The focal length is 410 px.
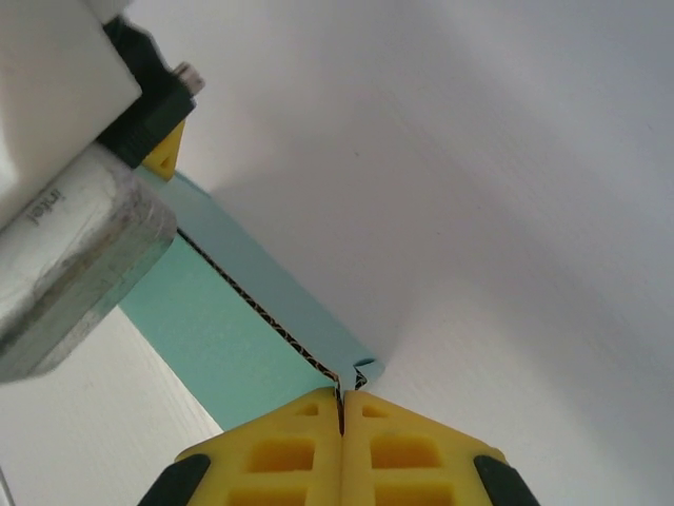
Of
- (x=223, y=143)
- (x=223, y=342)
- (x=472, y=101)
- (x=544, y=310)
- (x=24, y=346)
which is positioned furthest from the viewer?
(x=223, y=143)

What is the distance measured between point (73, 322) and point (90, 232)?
2.2cm

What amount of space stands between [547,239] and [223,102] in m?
0.21

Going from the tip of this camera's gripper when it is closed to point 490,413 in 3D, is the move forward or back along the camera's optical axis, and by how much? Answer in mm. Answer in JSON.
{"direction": "forward", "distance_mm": 106}

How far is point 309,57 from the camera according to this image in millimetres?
258

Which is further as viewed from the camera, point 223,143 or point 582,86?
point 223,143

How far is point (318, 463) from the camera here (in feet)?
0.20

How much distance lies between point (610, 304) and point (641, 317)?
15mm

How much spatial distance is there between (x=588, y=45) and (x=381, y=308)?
0.18 meters

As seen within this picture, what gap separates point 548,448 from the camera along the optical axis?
19.2 centimetres

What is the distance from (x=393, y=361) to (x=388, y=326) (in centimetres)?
1.8

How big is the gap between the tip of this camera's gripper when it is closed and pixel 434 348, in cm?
12.8

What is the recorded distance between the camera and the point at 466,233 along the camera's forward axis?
0.716ft

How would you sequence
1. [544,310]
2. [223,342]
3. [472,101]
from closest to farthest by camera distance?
1. [223,342]
2. [544,310]
3. [472,101]

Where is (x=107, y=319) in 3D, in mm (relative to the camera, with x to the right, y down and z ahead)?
(-143, 42, 253)

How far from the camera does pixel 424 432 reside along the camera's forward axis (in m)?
0.07

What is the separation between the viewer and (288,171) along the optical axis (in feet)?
0.81

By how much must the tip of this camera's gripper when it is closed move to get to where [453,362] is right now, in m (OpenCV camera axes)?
(0.057, 0.020, 0.114)

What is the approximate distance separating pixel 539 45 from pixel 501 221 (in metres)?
0.10

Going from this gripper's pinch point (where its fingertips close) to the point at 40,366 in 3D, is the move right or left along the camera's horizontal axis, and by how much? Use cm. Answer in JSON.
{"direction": "left", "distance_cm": 5.5}

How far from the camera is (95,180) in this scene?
60mm

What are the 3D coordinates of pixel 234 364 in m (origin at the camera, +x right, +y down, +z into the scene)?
(-0.024, 0.026, 0.095)

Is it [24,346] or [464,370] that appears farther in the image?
[464,370]

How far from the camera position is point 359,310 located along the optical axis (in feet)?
0.73

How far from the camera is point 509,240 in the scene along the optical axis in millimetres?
213

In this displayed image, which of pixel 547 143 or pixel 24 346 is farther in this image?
pixel 547 143

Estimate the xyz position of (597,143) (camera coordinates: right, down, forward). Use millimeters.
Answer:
(135, -57, 213)
